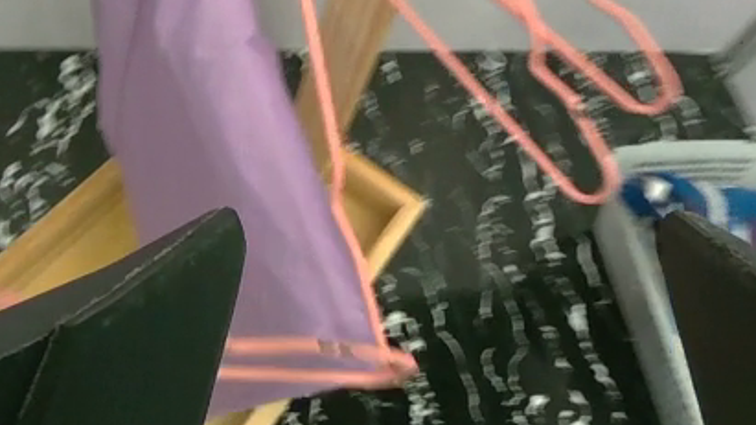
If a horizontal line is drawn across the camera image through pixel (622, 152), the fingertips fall below it.
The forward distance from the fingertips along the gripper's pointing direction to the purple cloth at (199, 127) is 14 centimetres.
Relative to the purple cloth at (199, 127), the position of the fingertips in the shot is lower.
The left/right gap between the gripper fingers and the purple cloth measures 12 centimetres to the left.
